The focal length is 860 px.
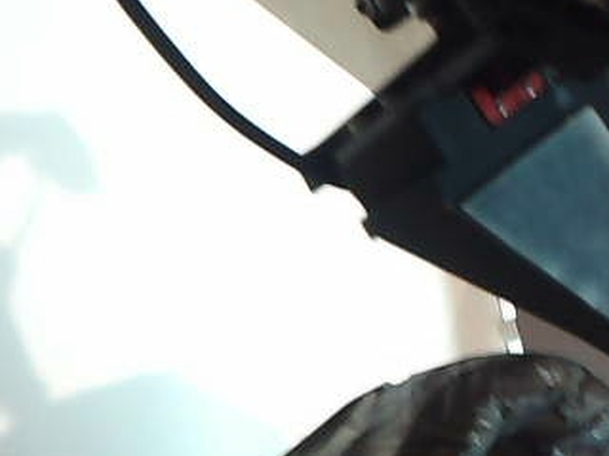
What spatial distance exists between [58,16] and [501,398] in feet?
1.37

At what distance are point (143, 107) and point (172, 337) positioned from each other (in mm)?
157

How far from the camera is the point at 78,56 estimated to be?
548mm

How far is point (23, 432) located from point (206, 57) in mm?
328

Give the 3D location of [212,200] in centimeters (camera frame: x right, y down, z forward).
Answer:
(-6.1, -1.8, 58.9)

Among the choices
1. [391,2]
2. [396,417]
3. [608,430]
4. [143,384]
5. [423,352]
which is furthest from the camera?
[423,352]

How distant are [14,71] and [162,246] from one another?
0.13 m

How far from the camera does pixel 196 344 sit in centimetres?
52.4

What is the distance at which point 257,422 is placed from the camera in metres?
0.54

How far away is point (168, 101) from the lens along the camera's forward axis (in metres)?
0.60

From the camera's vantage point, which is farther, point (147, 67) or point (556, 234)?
point (147, 67)

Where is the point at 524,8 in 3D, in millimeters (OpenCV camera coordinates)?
(33, -33, 128)

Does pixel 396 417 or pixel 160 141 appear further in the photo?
pixel 160 141

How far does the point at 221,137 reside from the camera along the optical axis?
2.052ft

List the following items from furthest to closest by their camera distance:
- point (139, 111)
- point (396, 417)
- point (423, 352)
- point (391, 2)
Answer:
point (423, 352)
point (139, 111)
point (396, 417)
point (391, 2)

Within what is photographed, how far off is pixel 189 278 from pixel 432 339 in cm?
27.9

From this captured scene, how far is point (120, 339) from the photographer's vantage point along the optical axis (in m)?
0.48

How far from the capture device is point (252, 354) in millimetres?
558

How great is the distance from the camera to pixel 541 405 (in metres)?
0.24

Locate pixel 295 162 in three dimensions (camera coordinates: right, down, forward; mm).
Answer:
(-2, -15, 196)

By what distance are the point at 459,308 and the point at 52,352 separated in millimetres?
451

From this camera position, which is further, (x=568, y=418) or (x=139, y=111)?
(x=139, y=111)

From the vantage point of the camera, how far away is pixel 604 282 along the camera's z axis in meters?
0.15
